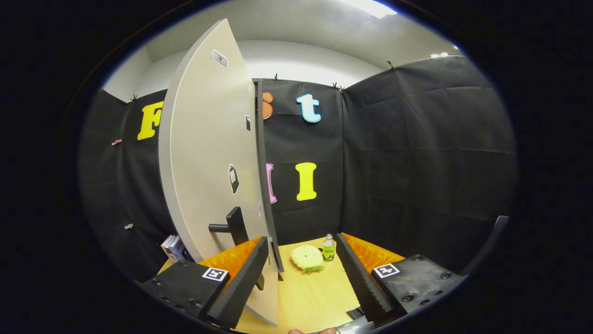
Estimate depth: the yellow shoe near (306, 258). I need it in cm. 65.6
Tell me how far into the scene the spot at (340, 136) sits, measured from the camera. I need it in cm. 130.2
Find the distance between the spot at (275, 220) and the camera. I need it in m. 1.140
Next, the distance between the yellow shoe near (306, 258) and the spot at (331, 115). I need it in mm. 1259
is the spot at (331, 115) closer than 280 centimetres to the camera Yes.
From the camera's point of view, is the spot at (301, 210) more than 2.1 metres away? No.
